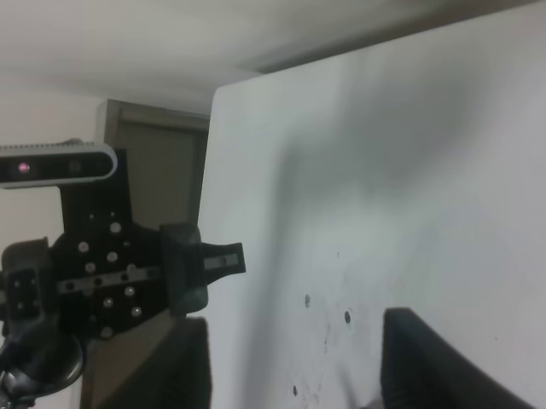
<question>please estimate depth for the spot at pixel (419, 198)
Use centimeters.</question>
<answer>around 32.3 cm</answer>
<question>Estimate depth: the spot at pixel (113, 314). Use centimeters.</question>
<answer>around 26.6 cm</answer>
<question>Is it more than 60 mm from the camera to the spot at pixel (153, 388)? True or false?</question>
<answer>true</answer>
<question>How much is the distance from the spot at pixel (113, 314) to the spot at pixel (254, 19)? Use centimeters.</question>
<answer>around 29.8 cm</answer>
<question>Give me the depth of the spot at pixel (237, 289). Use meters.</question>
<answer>around 0.610 m</answer>
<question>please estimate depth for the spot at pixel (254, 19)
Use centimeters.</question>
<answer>around 45.8 cm</answer>
